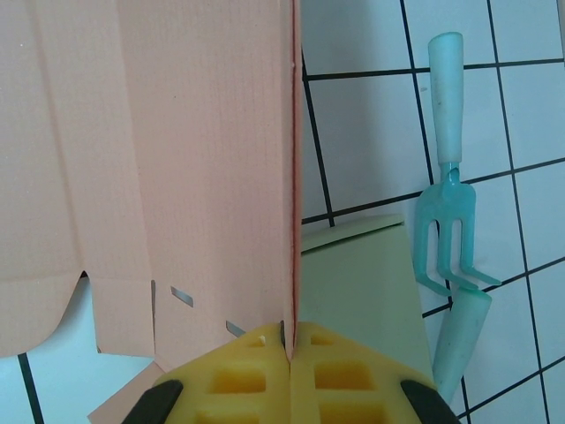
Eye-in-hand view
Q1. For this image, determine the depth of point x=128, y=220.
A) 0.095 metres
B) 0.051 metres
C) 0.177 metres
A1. C

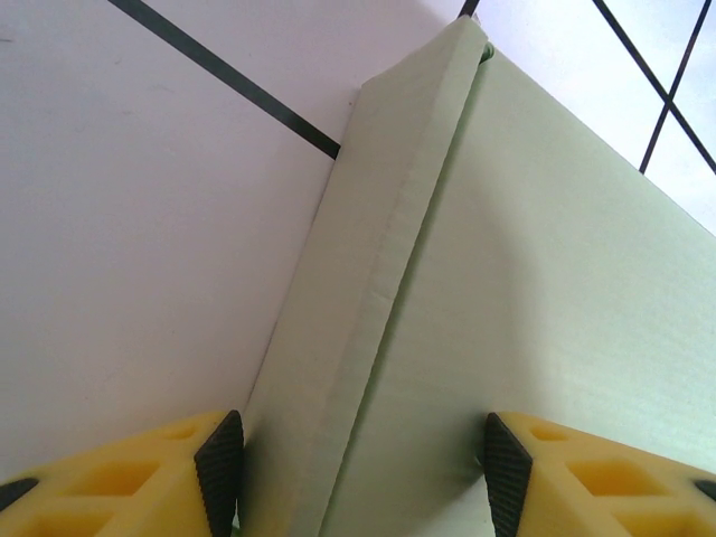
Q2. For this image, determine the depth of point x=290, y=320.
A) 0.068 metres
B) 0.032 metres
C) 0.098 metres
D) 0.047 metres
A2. C

